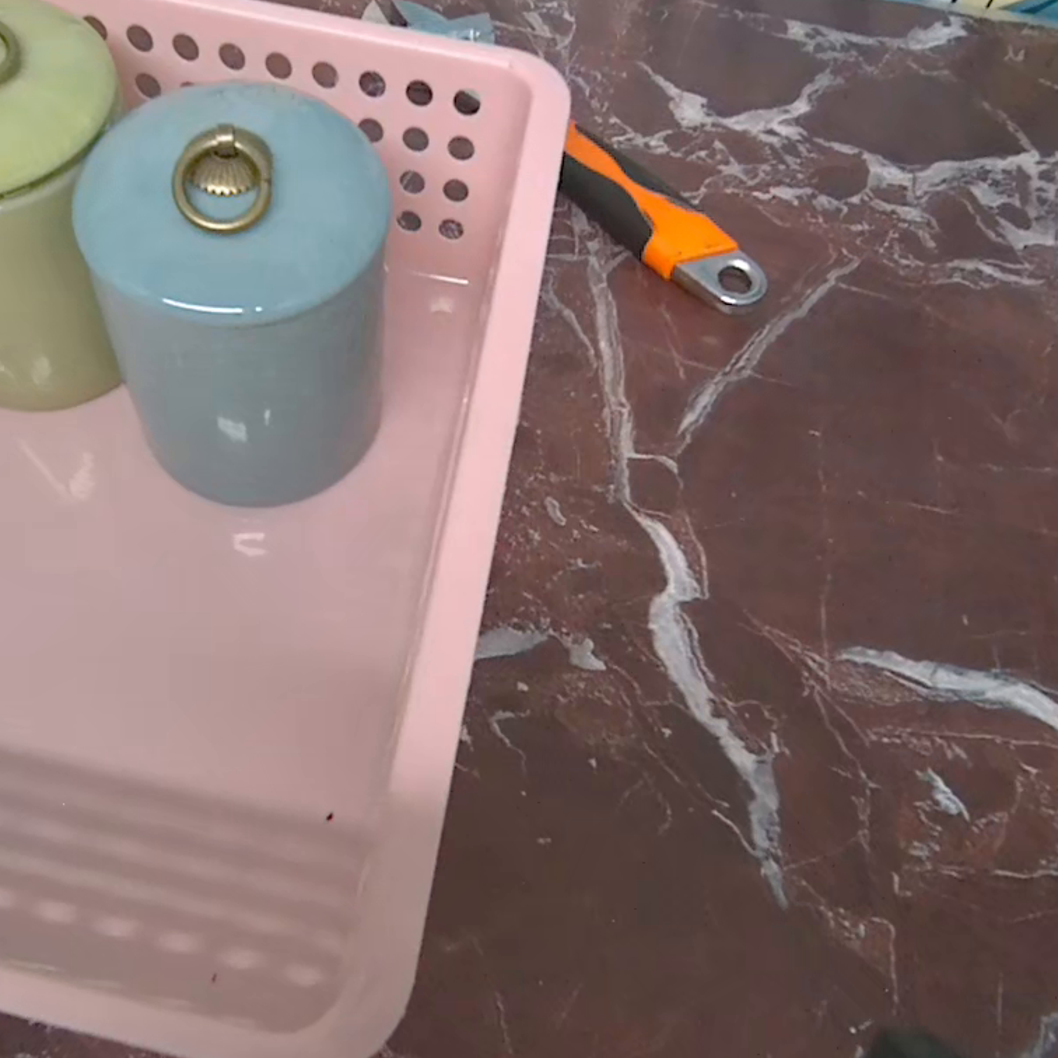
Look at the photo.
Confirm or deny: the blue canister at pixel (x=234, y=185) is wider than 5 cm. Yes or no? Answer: yes
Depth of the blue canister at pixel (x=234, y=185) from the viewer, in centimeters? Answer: 22.7 cm
